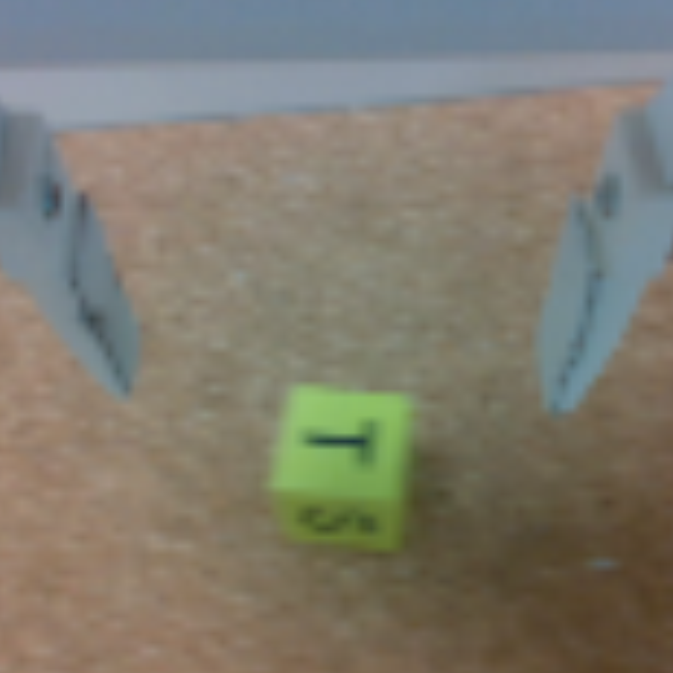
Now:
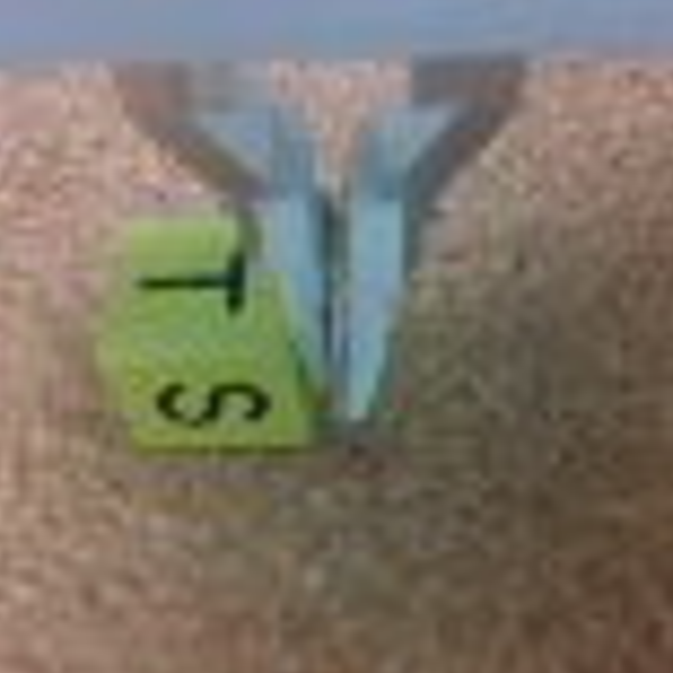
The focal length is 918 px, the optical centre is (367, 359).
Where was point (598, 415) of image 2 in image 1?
[541, 509]
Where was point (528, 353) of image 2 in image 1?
[492, 467]
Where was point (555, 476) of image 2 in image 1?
[513, 554]
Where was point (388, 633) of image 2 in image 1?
[407, 667]
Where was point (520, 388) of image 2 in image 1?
[487, 493]
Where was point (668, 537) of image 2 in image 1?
[590, 593]
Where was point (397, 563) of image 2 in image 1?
[410, 619]
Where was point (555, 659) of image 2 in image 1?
out of view
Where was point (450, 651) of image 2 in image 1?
out of view
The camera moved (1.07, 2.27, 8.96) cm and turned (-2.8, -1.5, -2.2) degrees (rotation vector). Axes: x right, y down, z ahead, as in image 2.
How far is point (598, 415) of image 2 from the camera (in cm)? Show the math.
Match in image 1: (541, 509)
Lens distortion: small
Corrected for the turn = (541, 509) rotated by (2.8, 1.5, 2.2) degrees = (560, 471)
Shift in y = 471 − 415 = 56 px
Pixels from centre = 471 − 359 = 112 px
Depth = (focal length × move down − pixels from centre × move ahead) ÷ shift = (918 × 2.27 − 112 × 8.96) ÷ 56 = (2083.86 − 1003.52) ÷ 56 = 1080.34 ÷ 56 = 19.3 cm
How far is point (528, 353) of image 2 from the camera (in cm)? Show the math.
Match in image 1: (492, 467)
Lens distortion: small
Corrected for the turn = (492, 467) rotated by (2.8, 1.5, 2.2) degrees = (513, 427)
Shift in y = 427 − 353 = 74 px
Pixels from centre = 427 − 359 = 68 px
Depth = (focal length × move down − pixels from centre × move ahead) ÷ shift = (918 × 2.27 − 68 × 8.96) ÷ 74 = (2083.86 − 609.28) ÷ 74 = 1474.58 ÷ 74 = 19.9 cm
